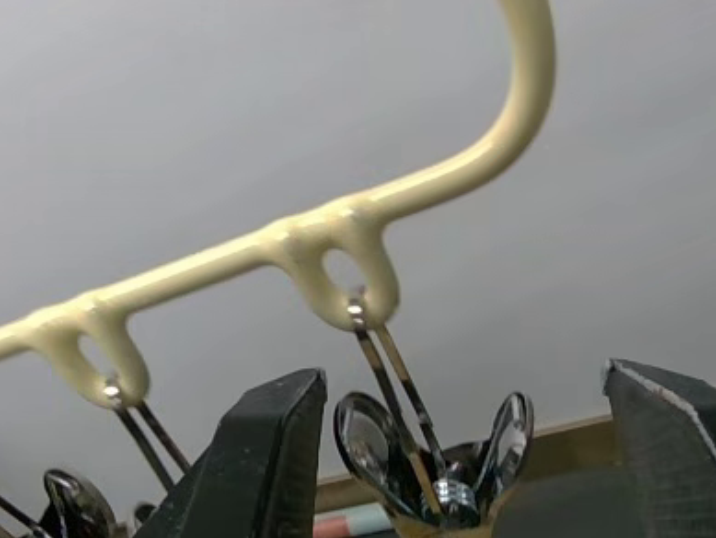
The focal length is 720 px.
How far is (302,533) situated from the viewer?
3.31 inches

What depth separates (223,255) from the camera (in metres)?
0.17

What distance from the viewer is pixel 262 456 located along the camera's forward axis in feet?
0.25

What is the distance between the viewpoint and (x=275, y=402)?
0.09 m

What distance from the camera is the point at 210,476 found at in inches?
2.90

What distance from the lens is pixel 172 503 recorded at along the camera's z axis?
0.07 m

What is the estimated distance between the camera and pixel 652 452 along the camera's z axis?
88 mm

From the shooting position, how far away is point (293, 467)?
8.1 cm

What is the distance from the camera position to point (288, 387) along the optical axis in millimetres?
97
